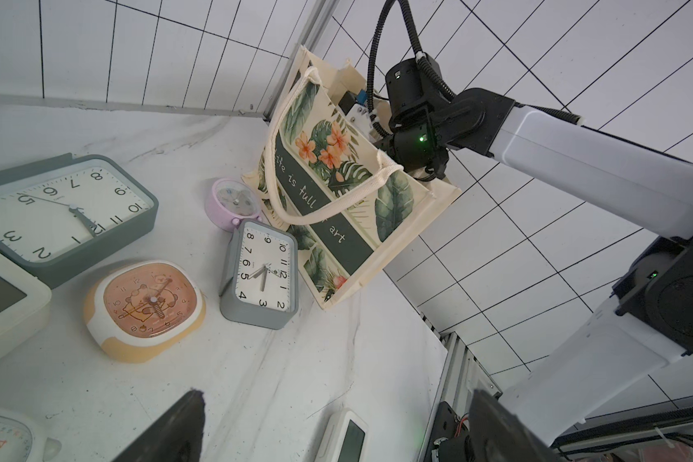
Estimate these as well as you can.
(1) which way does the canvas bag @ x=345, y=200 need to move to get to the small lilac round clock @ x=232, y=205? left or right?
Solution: left
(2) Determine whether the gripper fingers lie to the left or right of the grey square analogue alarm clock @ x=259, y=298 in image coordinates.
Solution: right
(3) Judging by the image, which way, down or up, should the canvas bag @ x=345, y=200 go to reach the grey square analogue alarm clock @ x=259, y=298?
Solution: down
